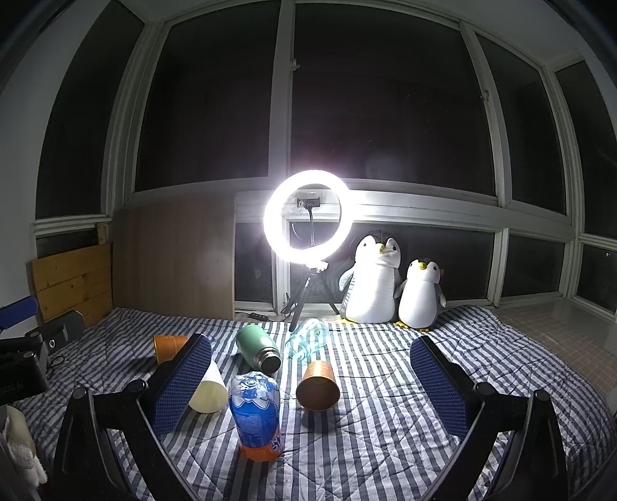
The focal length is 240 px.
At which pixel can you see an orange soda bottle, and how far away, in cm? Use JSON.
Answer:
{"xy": [257, 412], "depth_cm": 23.6}

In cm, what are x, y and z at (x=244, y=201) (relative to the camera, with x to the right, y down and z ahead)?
(-21.1, -21.0, 73.2)

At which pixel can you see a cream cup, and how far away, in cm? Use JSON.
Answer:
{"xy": [208, 389], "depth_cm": 33.0}

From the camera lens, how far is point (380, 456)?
0.827ft

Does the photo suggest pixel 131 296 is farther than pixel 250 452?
Yes

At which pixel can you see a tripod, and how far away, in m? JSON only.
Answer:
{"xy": [312, 278], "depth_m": 0.735}

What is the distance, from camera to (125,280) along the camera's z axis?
721mm

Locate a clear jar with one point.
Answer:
(309, 339)

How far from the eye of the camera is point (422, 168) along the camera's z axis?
0.755 m

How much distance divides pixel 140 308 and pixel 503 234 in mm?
1466

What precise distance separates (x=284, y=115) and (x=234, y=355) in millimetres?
752

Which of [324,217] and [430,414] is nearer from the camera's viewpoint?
[430,414]

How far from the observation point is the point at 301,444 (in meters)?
0.286

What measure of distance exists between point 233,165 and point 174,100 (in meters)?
0.455

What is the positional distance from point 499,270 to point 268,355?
0.963 metres

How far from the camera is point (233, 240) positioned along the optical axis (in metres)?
0.715

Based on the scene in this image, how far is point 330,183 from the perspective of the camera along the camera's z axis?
603mm

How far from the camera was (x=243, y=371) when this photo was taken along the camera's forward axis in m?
0.474

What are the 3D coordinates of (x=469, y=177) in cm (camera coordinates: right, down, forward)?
(64.5, -36.2, 75.1)

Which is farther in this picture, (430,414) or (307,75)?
(307,75)

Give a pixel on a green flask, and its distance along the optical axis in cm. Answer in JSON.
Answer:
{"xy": [260, 347], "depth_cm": 46.6}

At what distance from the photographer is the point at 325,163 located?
2.500ft
